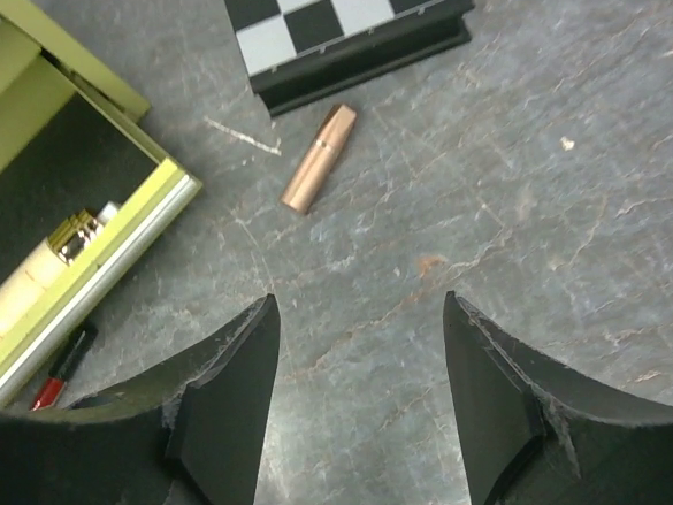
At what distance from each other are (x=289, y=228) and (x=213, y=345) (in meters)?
0.252

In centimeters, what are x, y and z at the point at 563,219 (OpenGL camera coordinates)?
(14.9, 2.2, -31.8)

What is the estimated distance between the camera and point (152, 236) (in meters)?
0.325

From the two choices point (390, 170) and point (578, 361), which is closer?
point (578, 361)

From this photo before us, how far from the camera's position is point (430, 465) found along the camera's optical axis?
0.304m

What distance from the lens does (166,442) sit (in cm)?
6.7

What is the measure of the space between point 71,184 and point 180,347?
14.6cm

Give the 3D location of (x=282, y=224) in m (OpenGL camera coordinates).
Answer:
(-0.038, 0.020, -0.355)

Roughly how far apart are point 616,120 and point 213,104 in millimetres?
291

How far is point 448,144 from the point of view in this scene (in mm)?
343

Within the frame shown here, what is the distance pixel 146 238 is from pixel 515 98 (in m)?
0.263

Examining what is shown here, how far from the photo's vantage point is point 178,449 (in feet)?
0.232

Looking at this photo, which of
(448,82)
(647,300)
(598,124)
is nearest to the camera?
(647,300)

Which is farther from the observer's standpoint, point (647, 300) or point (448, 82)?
point (448, 82)

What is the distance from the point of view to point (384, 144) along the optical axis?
0.352m

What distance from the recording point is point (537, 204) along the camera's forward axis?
32.3 cm

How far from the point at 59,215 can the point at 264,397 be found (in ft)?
1.020

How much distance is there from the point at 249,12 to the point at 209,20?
0.065m

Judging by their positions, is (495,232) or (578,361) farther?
(495,232)

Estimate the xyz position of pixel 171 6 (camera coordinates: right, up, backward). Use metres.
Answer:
(-0.134, 0.201, -0.412)

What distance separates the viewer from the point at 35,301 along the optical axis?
1.041 ft

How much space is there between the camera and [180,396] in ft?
0.254

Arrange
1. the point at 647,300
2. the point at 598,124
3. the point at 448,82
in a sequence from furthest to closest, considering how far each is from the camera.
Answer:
the point at 448,82 > the point at 598,124 > the point at 647,300
